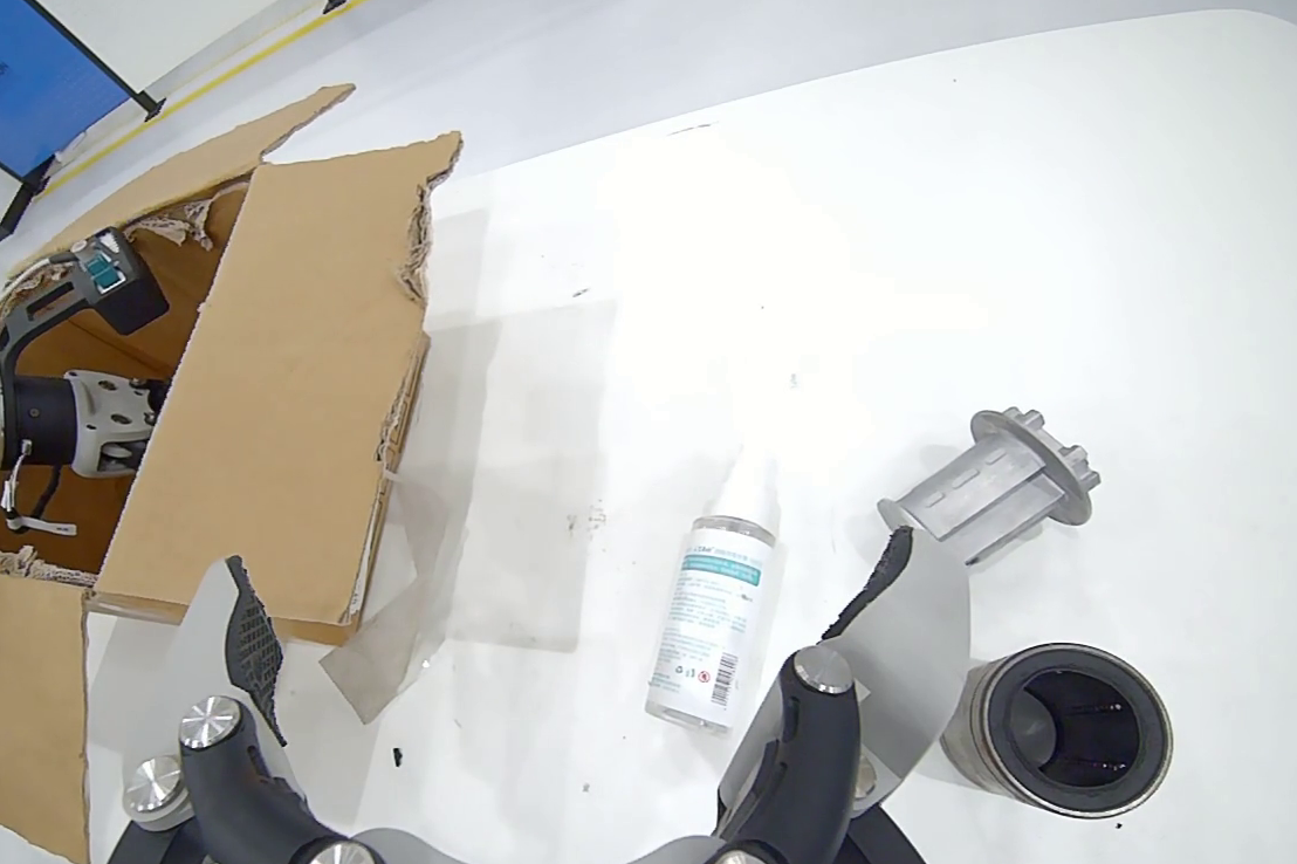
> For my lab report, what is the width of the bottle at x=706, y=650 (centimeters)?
4 cm
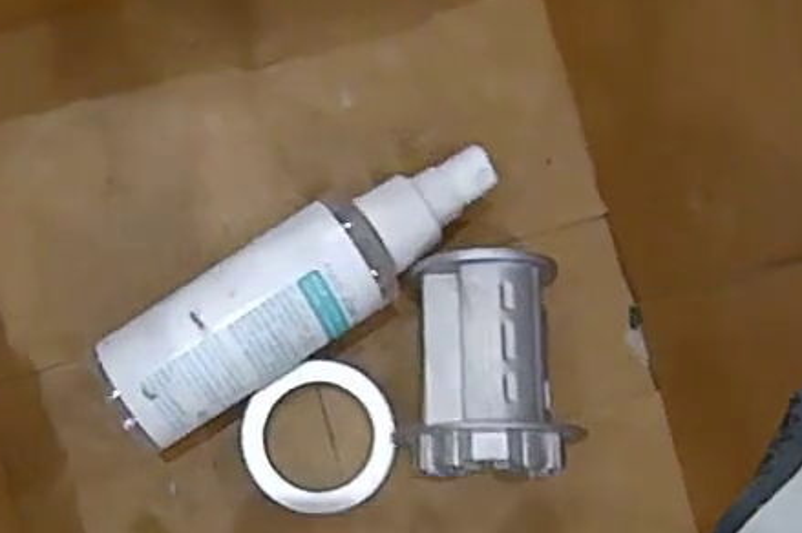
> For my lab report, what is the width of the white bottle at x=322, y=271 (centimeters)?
4 cm
